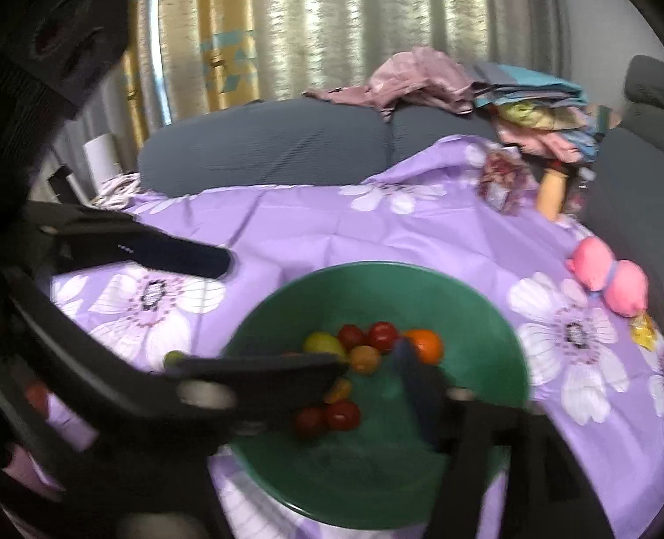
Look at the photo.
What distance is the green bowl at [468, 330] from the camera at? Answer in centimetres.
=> 19.6
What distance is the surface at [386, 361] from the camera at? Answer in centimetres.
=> 22.9
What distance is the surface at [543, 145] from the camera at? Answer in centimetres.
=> 44.0
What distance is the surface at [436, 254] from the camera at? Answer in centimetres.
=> 33.4
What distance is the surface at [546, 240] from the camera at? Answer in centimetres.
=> 40.3
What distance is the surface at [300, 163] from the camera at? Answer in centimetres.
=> 60.1
